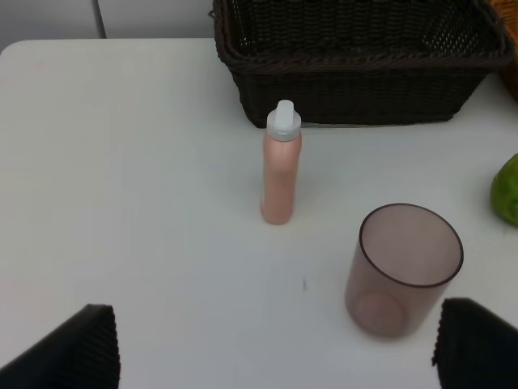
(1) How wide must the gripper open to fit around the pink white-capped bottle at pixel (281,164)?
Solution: roughly 3.0 cm
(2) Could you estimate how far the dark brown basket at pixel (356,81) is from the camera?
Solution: roughly 49.7 cm
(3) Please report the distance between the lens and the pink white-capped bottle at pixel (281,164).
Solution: roughly 41.0 cm
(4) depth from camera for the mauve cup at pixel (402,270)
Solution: roughly 40.1 cm
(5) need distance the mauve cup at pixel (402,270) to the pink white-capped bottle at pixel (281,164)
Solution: roughly 13.1 cm
